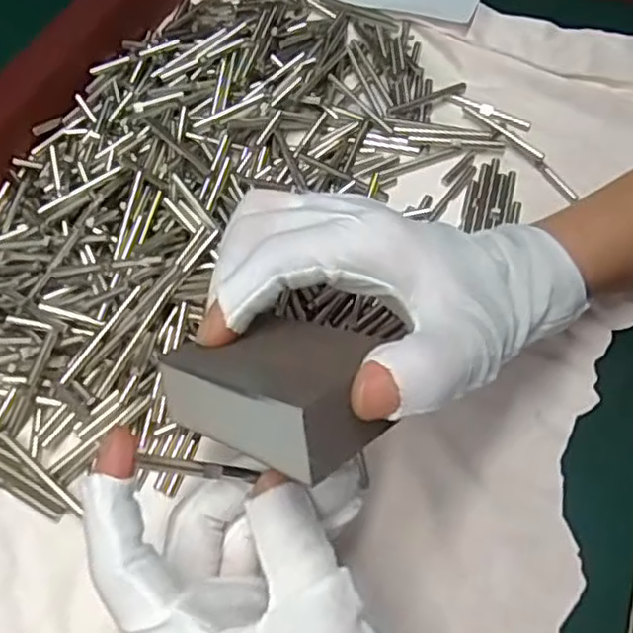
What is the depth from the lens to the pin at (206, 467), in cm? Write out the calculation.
Edges: (136, 462), (260, 477)
Actual size across the view ≈ 4.0 cm
Apparent size = √((260 - 136)² + (477 - 462)²) = 125 px
Focal length ≈ 680 px
Depth = focal length · actual size / apparent size = 680 · 4.0 / 125 = 21.8 cm
